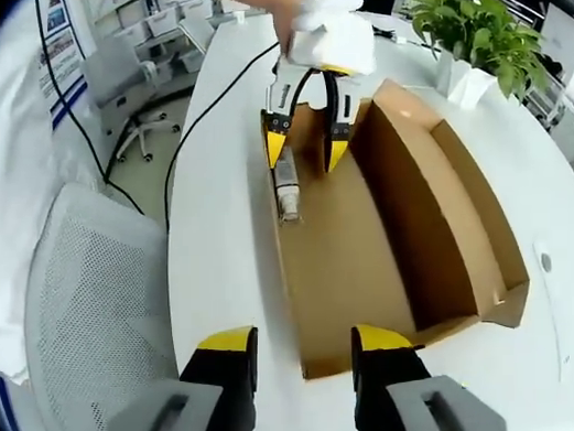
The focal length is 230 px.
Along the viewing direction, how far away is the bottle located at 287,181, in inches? 11.2 in
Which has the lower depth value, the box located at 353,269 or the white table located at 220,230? The box
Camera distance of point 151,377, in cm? 18.8 cm
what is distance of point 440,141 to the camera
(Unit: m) 0.317 m
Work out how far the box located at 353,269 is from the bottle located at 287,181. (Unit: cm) 13.2 cm
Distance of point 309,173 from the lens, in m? 0.325 m
